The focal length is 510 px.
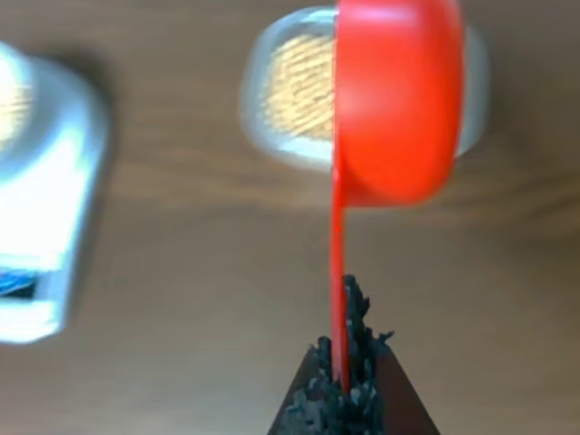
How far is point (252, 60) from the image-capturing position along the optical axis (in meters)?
0.454

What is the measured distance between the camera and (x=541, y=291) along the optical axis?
0.360 m

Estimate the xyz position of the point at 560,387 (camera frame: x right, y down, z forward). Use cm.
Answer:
(18.8, 11.8, 33.9)

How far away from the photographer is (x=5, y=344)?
1.329 feet

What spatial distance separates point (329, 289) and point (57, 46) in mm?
341

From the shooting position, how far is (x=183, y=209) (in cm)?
41.9

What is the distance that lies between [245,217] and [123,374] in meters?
0.145

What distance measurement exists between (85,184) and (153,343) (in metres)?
0.137

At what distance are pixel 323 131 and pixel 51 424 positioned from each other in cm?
28.5

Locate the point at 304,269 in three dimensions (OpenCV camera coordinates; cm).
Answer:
(1.2, 3.9, 39.0)

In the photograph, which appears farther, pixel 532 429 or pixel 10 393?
pixel 10 393

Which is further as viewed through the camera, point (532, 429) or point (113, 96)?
point (113, 96)

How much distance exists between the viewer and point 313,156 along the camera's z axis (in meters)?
0.345

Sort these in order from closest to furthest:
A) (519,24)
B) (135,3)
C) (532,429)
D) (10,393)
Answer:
(532,429) → (10,393) → (519,24) → (135,3)

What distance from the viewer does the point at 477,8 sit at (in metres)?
0.443

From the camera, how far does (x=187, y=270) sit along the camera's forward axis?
1.320ft

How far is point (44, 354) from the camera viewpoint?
399 mm

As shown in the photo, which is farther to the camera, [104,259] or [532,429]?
[104,259]

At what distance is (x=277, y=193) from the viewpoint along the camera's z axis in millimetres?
412

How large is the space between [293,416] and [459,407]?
0.312 metres

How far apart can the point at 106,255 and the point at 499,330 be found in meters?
0.304

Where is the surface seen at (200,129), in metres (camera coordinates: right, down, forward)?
(-0.075, -0.075, 0.440)

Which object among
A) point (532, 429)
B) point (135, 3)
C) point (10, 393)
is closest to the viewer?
point (532, 429)
